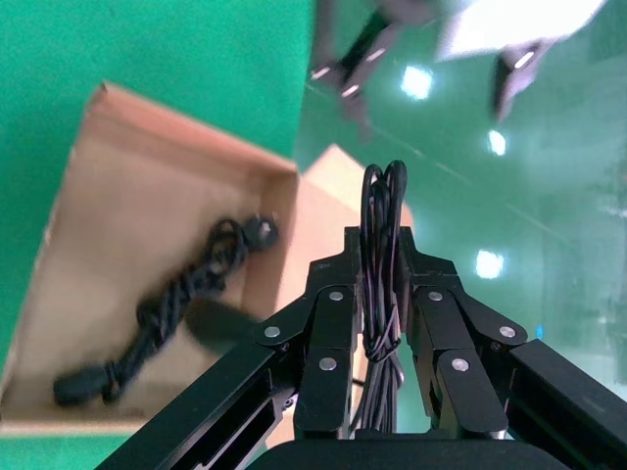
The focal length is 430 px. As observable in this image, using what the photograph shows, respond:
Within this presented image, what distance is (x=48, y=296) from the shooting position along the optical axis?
34.6 cm

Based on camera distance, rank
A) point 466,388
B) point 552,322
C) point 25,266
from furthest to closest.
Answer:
point 552,322 → point 25,266 → point 466,388

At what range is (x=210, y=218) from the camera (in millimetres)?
431

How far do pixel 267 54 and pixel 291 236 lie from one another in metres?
0.209

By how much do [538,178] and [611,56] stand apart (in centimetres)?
154.5

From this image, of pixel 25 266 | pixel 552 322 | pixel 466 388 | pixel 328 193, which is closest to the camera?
pixel 466 388

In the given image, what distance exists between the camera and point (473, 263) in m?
1.727

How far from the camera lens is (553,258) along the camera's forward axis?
2142 mm

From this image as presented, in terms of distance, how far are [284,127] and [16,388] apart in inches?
13.46

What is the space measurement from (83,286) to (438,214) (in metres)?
1.430

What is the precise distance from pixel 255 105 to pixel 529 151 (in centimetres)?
199.7

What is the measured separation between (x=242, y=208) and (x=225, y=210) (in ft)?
0.061

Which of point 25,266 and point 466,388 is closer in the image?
point 466,388

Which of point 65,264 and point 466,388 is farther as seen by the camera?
point 65,264

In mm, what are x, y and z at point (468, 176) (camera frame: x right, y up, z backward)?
(653, 245, -1742)

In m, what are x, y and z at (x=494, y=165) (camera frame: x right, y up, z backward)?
(0.818, 0.312, -1.865)

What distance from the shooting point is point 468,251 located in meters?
1.715

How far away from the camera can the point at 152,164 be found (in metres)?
0.400

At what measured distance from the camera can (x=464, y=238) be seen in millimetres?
1703

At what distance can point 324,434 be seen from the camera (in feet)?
0.242

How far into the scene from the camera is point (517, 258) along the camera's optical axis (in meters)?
1.932

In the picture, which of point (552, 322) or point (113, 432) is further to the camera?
point (552, 322)

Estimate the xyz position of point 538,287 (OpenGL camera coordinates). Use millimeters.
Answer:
(1124, -262, -2031)
